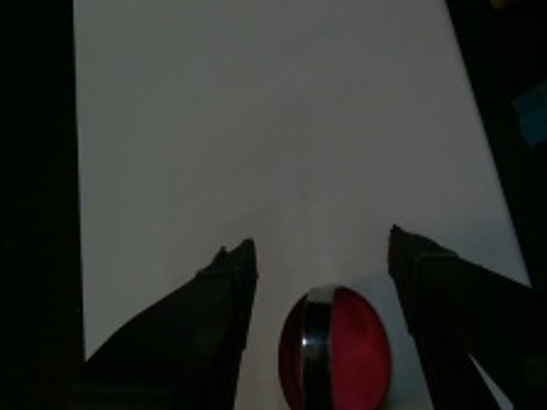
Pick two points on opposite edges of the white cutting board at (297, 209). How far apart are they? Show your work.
Real size ≈ 28.5 cm
Edges: (81, 217), (503, 203)
Size in the image = sqrt((503 - 81)^2 + (217 - 203)^2) = 422 px
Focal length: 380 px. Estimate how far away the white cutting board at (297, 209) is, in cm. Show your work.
Distance from the camera = focal length * real size / size in the image = 380 * 28.5 / 422 = 25.7 cm
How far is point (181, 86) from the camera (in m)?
0.283
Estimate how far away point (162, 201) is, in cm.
26.8
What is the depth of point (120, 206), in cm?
27.6
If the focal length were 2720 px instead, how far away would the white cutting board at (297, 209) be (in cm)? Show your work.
Distance from the camera = focal length * real size / size in the image = 2720 * 28.5 / 422 = 183.7 cm
